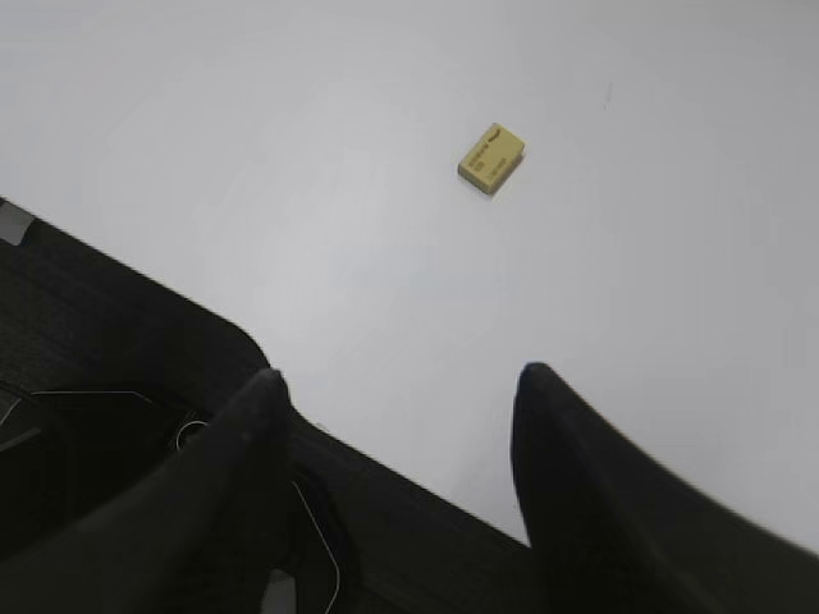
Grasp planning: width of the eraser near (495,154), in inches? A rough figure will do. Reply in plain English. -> The real width of the eraser near (495,154) is roughly 1 inch.
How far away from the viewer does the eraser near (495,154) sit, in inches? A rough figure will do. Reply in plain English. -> The distance between the lens and the eraser near (495,154) is 13 inches.
